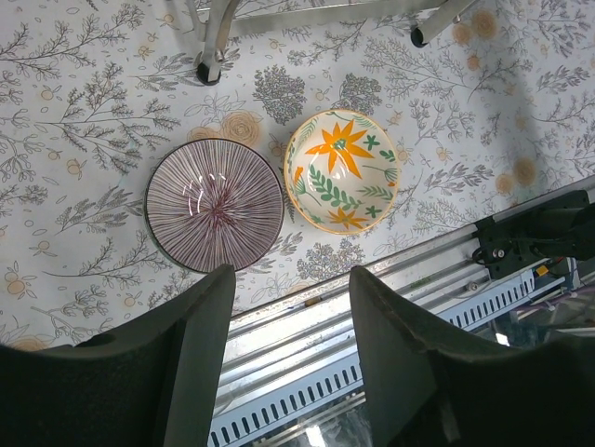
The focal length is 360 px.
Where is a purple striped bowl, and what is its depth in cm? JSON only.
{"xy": [214, 200], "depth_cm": 34.4}
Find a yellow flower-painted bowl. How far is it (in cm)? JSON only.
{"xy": [341, 172], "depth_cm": 40.0}
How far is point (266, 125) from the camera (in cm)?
38.4
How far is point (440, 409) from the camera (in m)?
0.06
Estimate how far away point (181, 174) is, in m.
0.32
